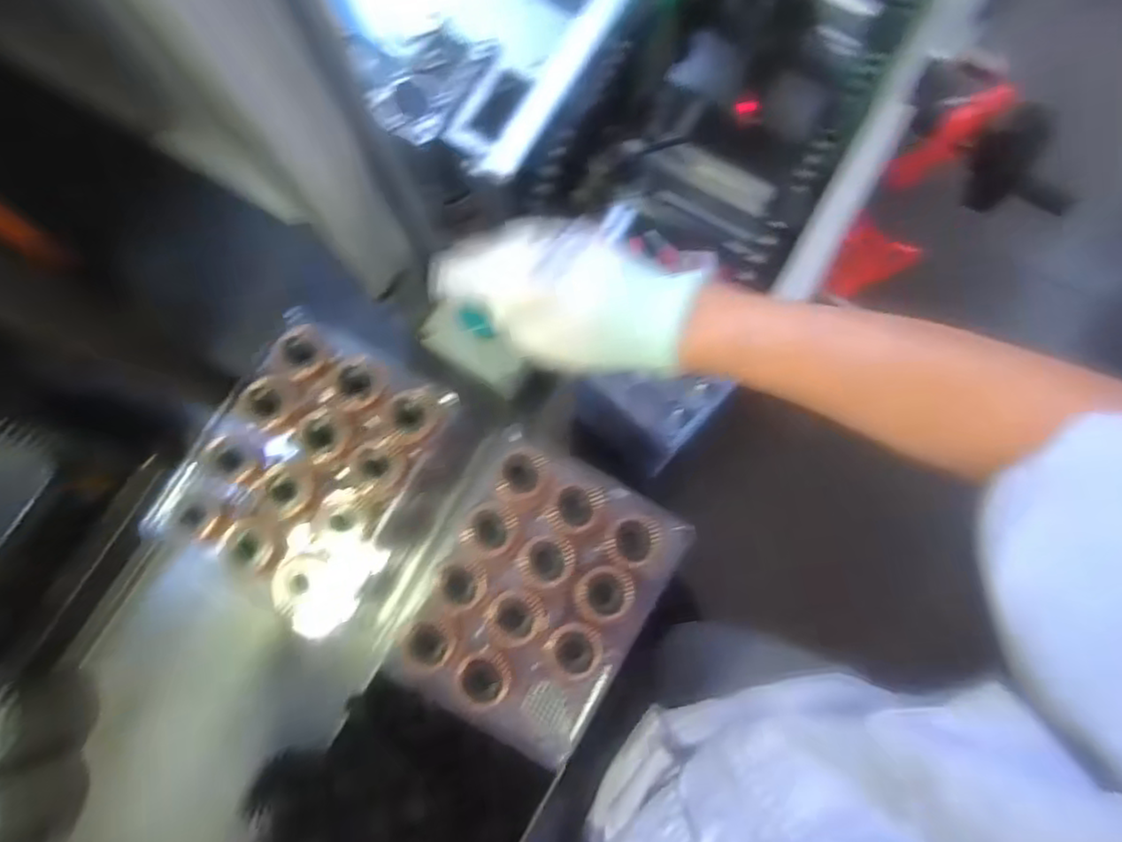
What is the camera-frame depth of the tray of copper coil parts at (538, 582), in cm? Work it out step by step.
Opposite edges: (599, 471), (458, 715)
True size across the view ≈ 21.2 cm
Size in pixels = √((599 - 458)² + (715 - 471)²) = 282 px
Focal length ≈ 680 px
Depth = focal length × true size / size in pixels = 680 × 21.2 / 282 = 51.1 cm
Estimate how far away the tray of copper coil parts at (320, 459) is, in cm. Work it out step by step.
Opposite edges: (388, 357), (241, 577)
True size across the view ≈ 19.8 cm
Size in pixels = √((388 - 241)² + (577 - 357)²) = 265 px
Depth = focal length × true size / size in pixels = 680 × 19.8 / 265 = 50.8 cm
